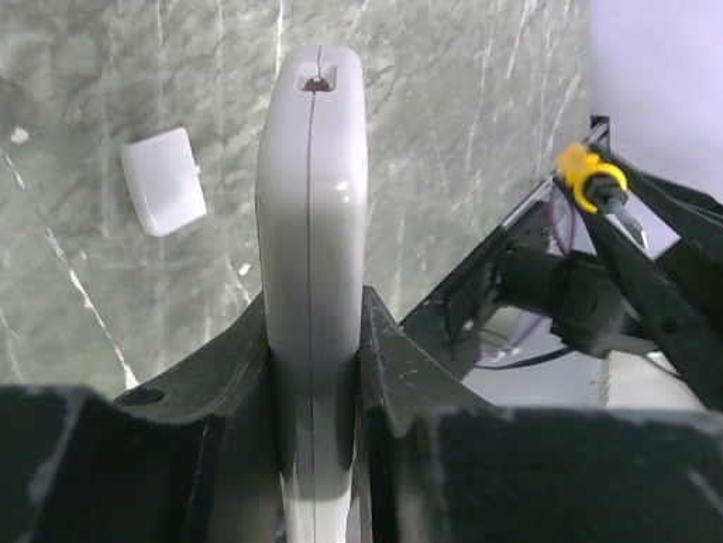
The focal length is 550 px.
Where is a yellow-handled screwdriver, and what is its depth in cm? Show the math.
Pixel: (598, 184)
Opposite edges: (596, 212), (621, 172)
Apparent size = sqrt((621 - 596)^2 + (212 - 172)^2) = 47 px
True size: about 1.9 cm
Depth = focal length * true size / apparent size = 550 * 1.9 / 47 = 22.2 cm
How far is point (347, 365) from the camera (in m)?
0.101
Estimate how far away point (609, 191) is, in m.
0.224
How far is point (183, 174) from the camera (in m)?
0.284
